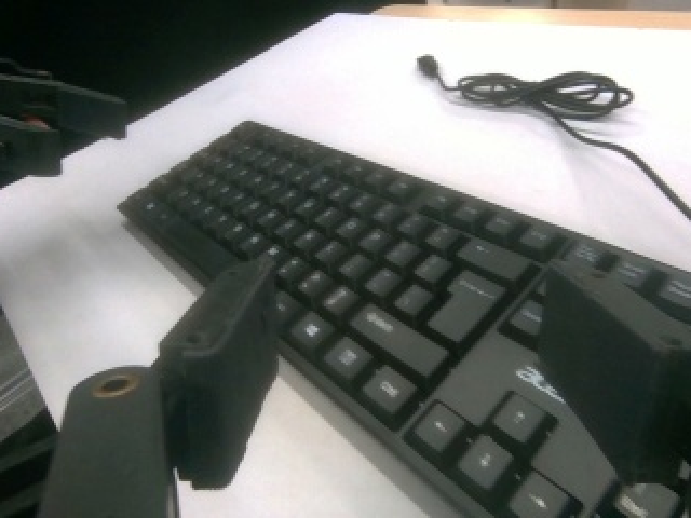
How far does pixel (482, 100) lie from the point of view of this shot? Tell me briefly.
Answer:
The photo places pixel (482, 100) at a depth of 35.4 centimetres.
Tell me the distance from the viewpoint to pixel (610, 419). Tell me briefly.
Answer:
The range from the camera to pixel (610, 419) is 7.2 centimetres.
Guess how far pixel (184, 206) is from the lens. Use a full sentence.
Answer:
Relative to the camera, pixel (184, 206) sits at a depth of 32.1 centimetres.
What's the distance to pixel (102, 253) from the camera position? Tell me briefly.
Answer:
The photo places pixel (102, 253) at a depth of 34.2 centimetres.
